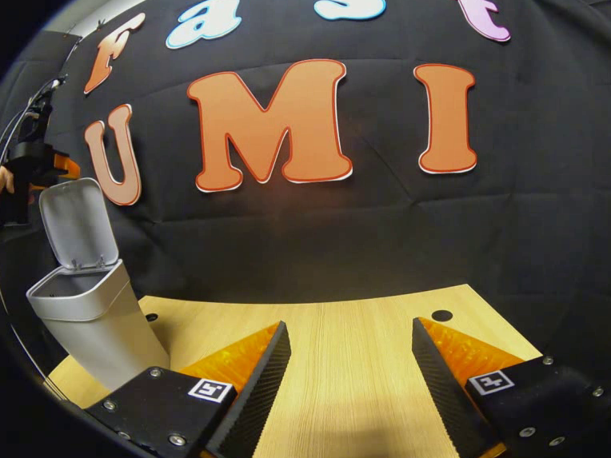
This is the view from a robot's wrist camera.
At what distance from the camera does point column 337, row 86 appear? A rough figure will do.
Its depth is about 482 millimeters.
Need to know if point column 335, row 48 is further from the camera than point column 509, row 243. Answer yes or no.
no
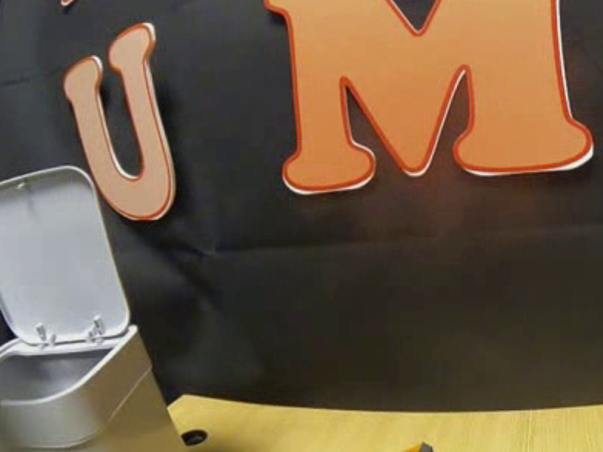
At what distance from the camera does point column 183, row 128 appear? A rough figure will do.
Its depth is about 695 millimeters.
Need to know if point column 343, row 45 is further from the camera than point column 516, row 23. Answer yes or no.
yes
